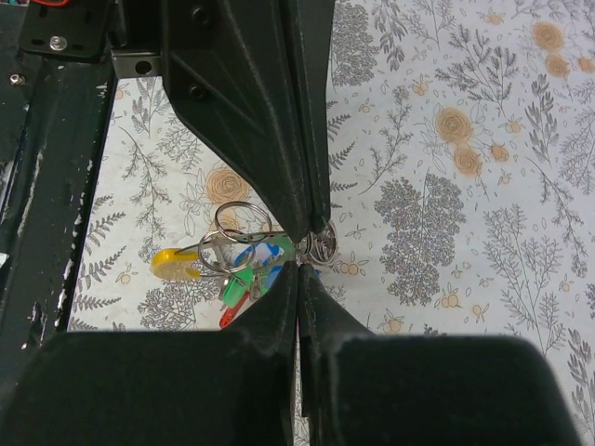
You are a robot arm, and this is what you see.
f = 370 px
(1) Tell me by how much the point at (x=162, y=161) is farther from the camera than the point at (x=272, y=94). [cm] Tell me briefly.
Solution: Just about 22 centimetres.
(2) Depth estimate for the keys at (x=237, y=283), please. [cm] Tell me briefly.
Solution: About 31 centimetres.
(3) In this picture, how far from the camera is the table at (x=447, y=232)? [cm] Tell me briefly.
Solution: About 34 centimetres.
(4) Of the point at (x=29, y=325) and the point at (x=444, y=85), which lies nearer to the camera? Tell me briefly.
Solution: the point at (x=29, y=325)
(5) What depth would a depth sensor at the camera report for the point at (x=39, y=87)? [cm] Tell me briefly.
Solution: Depth: 33 centimetres.
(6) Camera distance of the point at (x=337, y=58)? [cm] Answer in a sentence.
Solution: The camera is 38 centimetres from the point at (x=337, y=58).
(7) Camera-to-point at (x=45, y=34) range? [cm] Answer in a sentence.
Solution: That's 33 centimetres.
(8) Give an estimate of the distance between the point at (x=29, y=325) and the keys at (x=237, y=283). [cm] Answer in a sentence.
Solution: That's roughly 16 centimetres.
